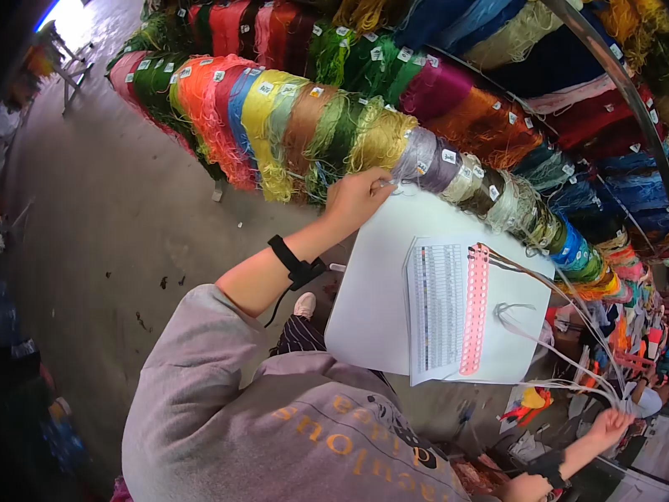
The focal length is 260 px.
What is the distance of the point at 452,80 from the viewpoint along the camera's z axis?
37.0 centimetres

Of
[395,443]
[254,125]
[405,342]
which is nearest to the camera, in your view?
[395,443]

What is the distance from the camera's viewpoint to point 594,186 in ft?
1.318

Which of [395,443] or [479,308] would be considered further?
[479,308]

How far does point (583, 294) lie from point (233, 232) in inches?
63.50

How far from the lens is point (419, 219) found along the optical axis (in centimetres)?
46.8

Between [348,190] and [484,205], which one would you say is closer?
[348,190]

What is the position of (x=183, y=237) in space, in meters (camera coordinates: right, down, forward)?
(-0.807, -0.074, 1.199)

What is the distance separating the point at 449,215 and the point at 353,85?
34.6cm

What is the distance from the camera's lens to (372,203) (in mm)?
385

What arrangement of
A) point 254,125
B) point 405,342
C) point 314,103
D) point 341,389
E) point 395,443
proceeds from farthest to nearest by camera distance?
point 405,342 → point 254,125 → point 314,103 → point 341,389 → point 395,443

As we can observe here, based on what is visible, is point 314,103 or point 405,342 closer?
point 314,103

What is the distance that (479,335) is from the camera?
494mm

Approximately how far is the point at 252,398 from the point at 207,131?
469 millimetres

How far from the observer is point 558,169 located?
1.384ft

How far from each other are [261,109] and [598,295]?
121.3cm

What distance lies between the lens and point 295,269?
368 mm

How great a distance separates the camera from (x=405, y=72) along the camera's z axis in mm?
387

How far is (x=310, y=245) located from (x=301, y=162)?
22.9 cm

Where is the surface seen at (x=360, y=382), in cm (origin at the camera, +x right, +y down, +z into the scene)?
(4.3, 24.0, 42.6)

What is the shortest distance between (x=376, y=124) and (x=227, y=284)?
12.83 inches

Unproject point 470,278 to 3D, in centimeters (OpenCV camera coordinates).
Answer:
(28.7, 5.8, 49.1)

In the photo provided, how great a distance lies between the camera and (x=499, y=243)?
1.667 ft
